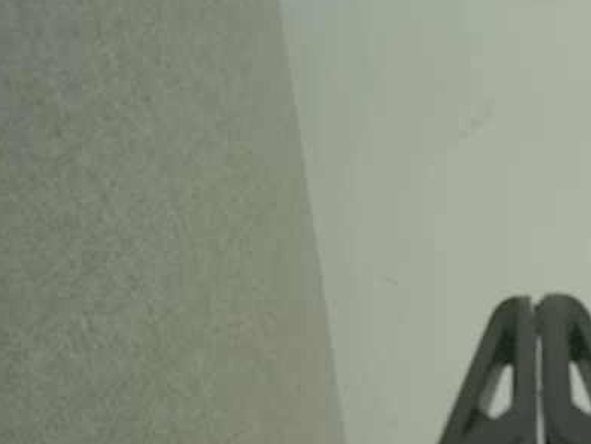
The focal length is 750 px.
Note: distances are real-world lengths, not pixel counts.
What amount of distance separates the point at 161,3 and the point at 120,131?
4.6 cm

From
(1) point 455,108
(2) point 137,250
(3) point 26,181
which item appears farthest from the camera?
(1) point 455,108

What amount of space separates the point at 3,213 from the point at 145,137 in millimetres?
58

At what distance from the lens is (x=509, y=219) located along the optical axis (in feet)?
1.874

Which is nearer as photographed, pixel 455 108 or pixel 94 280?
pixel 94 280

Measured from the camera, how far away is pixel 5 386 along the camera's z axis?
0.184 meters

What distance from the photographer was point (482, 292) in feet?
1.990

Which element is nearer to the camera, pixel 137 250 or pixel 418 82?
pixel 137 250

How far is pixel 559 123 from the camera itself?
0.521 m

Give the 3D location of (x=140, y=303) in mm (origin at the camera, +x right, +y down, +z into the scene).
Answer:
(-42, 23, 233)

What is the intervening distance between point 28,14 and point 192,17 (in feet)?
0.260

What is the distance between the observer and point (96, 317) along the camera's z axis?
0.697ft

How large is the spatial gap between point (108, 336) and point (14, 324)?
3.5cm

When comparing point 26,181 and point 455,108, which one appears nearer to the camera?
point 26,181

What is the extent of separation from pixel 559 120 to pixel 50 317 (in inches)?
16.35

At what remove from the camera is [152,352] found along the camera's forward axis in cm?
24.0

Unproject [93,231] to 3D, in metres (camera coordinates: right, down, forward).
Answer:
(-0.050, 0.002, 0.211)

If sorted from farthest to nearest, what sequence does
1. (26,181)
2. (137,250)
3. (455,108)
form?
(455,108) → (137,250) → (26,181)

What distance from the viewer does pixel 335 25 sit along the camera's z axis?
0.549 m

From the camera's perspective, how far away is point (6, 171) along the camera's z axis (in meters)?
0.182

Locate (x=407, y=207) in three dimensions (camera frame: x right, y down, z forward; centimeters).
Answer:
(8.8, -1.2, 60.2)

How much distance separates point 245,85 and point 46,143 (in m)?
0.120

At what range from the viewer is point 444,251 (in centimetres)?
60.8
